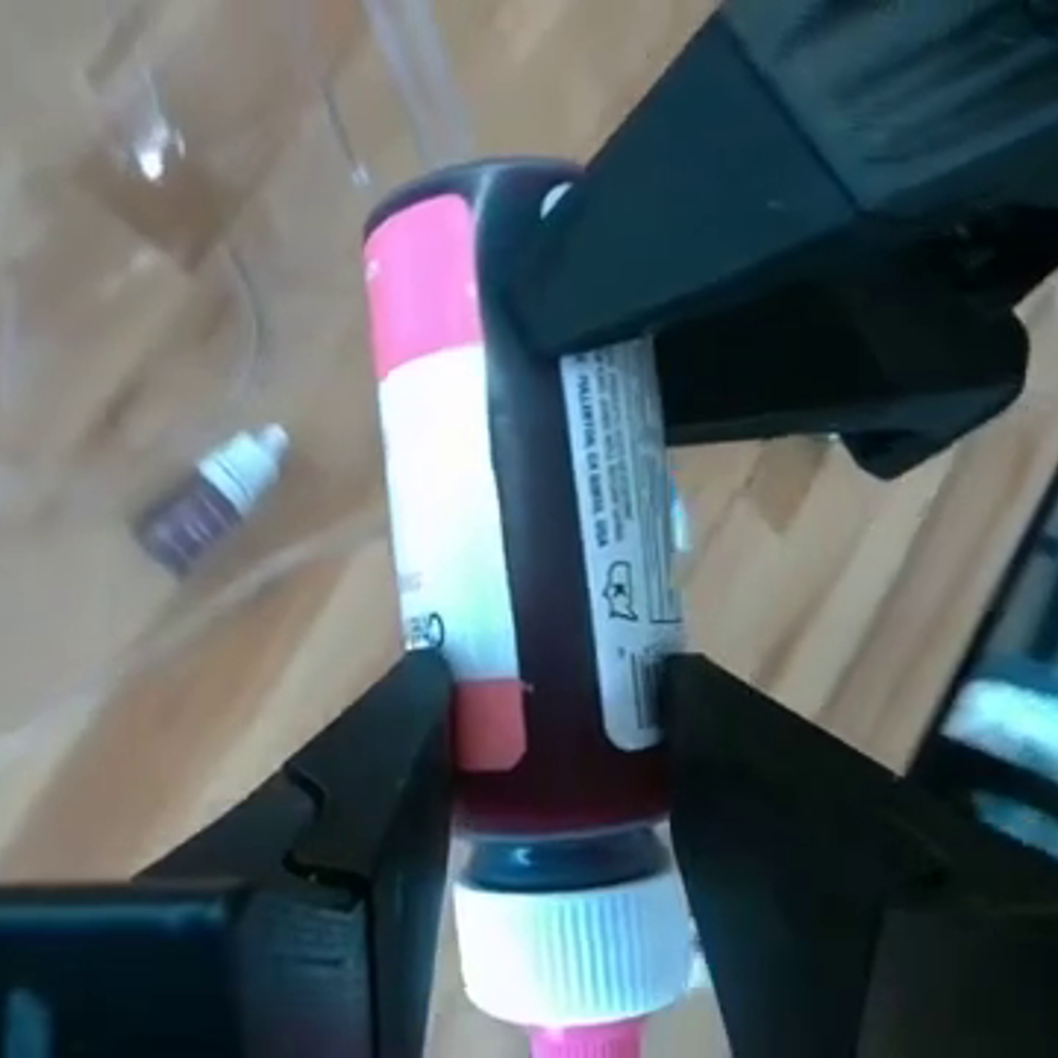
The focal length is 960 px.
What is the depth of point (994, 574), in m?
0.535
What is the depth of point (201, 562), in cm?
26.6
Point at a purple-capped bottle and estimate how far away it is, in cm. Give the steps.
Location: (204, 501)
Opposite edges: (152, 554), (283, 432)
Apparent size = √((283 - 152)² + (554 - 432)²) = 179 px
True size ≈ 4.9 cm
Depth = focal length · true size / apparent size = 960 · 4.9 / 179 = 26.3 cm
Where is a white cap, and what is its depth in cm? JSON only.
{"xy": [574, 950], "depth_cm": 9.8}
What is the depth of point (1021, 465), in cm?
52.7
